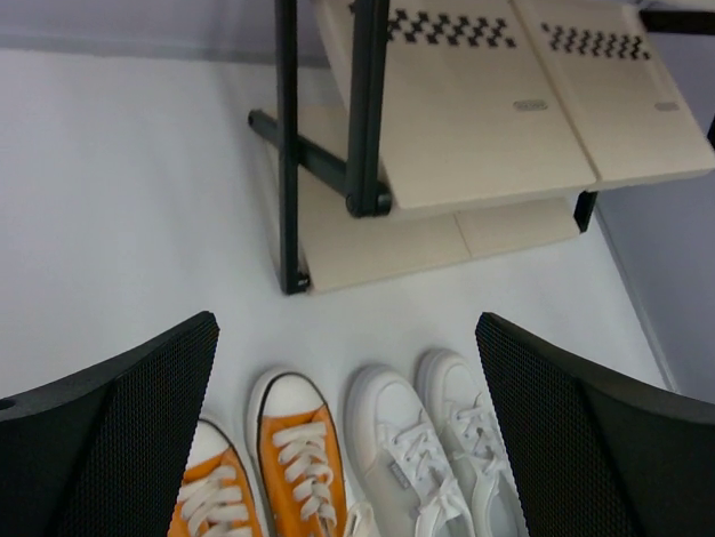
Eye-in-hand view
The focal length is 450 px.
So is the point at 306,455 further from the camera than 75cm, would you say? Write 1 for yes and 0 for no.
0
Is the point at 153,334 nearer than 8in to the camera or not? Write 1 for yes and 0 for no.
0
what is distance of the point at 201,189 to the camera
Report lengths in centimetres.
approx. 51.4cm
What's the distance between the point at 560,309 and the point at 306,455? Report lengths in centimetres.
approx. 45.1cm
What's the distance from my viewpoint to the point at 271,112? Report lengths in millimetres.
approx. 559mm
